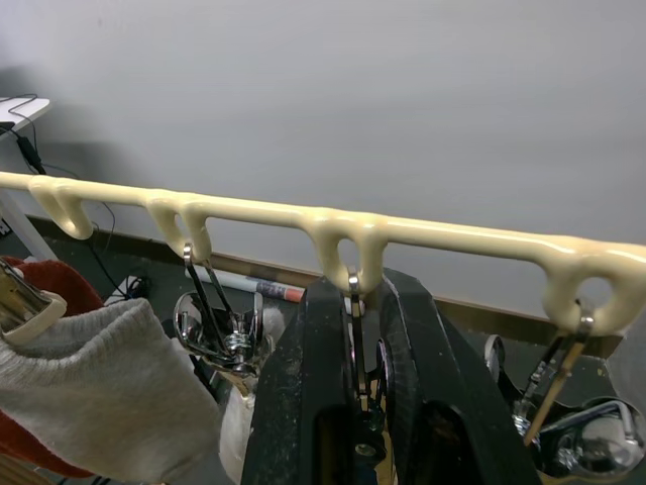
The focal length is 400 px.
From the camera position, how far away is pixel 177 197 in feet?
0.311

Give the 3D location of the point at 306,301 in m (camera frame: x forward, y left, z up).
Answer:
(0.080, 0.004, -0.012)

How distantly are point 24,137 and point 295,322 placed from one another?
3.414ft

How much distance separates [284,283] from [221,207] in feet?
3.507

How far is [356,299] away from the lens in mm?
90

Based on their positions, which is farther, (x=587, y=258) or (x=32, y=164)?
(x=32, y=164)

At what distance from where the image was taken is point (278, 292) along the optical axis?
43.66 inches

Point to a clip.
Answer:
[355,338]

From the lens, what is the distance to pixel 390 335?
76mm

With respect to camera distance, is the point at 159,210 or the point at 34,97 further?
the point at 34,97

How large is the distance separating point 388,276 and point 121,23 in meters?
0.966

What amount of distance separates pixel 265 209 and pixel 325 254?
17mm

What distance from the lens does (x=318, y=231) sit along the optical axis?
86 millimetres

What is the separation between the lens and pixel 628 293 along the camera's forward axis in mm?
74

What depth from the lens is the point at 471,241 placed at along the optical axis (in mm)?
77

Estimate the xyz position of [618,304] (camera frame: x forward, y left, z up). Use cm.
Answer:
(7.6, -5.8, -1.3)

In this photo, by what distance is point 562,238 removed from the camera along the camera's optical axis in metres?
0.076
